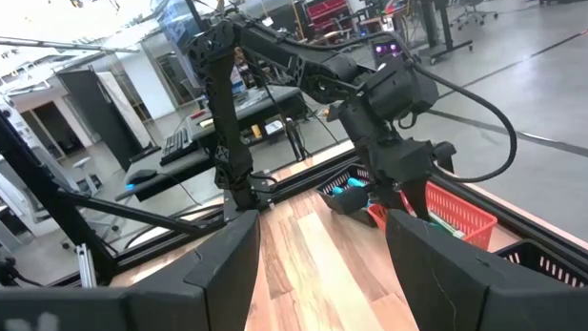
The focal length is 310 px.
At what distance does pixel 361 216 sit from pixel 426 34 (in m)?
4.779

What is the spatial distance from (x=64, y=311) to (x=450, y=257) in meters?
0.072

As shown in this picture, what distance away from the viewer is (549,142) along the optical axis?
1.958 m

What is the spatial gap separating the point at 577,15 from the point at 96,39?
6.212 meters

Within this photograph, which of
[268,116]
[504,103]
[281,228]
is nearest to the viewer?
[281,228]

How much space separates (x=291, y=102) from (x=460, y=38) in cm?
449.8

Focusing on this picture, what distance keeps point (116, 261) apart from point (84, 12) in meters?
4.346

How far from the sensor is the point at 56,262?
9.745ft

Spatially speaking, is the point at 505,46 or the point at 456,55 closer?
the point at 505,46

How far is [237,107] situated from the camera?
1258mm

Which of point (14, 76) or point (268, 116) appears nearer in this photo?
point (268, 116)

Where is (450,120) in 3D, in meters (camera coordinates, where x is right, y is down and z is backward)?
(1.397, -0.401, -2.753)

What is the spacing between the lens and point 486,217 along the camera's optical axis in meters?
0.402

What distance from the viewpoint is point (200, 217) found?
2.624 ft

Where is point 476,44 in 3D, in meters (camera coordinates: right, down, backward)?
(2.694, -1.783, -4.518)

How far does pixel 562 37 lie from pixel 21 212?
255.75 inches

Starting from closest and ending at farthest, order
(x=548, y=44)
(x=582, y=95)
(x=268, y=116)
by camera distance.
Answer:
(x=268, y=116) → (x=582, y=95) → (x=548, y=44)

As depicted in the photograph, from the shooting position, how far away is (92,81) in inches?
136.55

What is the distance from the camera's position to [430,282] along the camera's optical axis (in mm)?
78

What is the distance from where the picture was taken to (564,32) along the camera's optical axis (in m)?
3.615

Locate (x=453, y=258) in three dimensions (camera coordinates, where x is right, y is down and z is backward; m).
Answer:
(0.036, 0.021, -0.069)

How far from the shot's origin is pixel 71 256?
2.977 meters

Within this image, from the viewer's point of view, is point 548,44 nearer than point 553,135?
No
